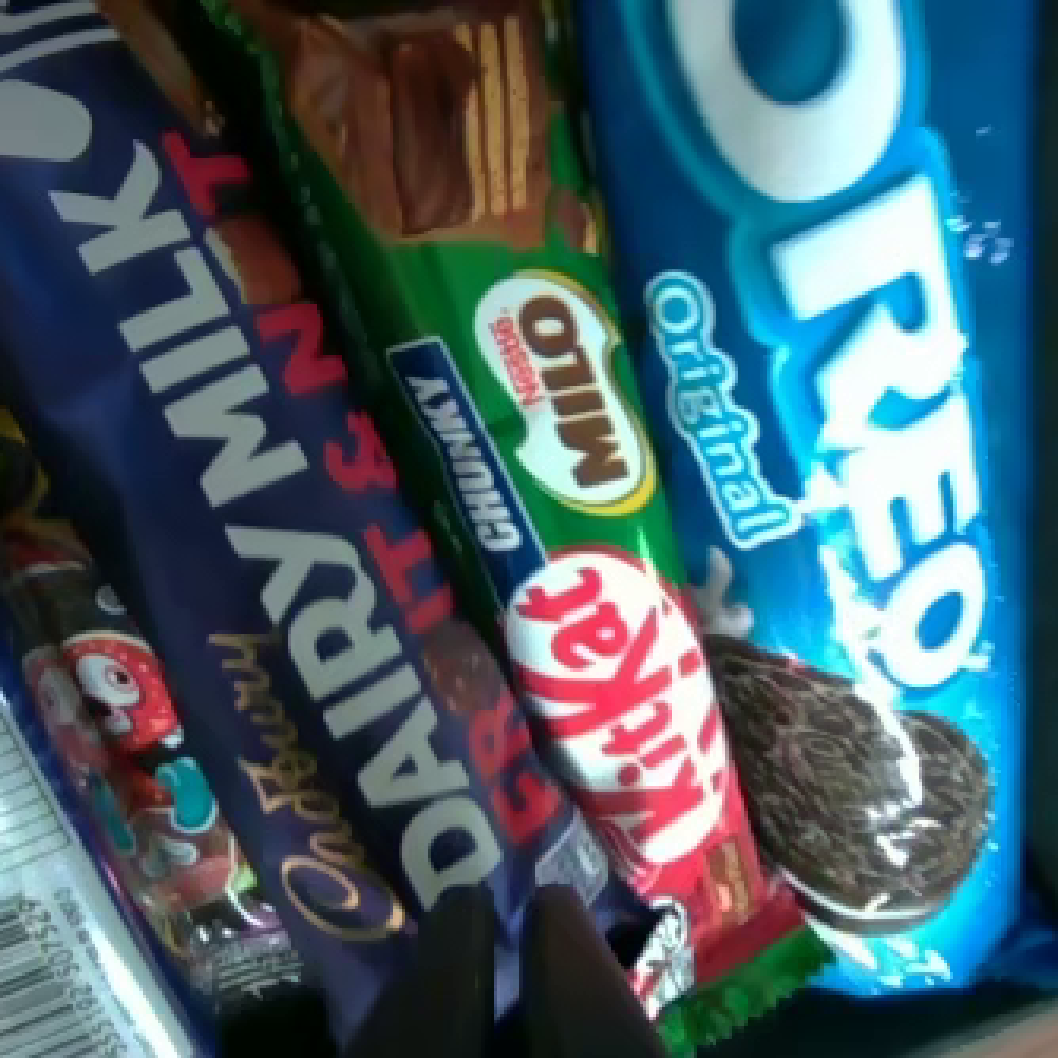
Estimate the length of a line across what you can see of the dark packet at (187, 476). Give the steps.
True size: about 2.8 cm
Edge pixels: (83, 533), (348, 391)
Apparent size = sqrt((348 - 83)^2 + (533 - 391)^2) = 301 px
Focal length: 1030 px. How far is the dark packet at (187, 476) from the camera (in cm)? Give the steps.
Depth = focal length * true size / apparent size = 1030 * 2.8 / 301 = 9.6 cm
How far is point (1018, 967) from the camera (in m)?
0.15
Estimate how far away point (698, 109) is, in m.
0.10
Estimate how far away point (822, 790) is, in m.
0.13
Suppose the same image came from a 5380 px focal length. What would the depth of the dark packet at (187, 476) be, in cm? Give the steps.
Depth = focal length * true size / apparent size = 5380 * 2.8 / 301 = 50.0 cm
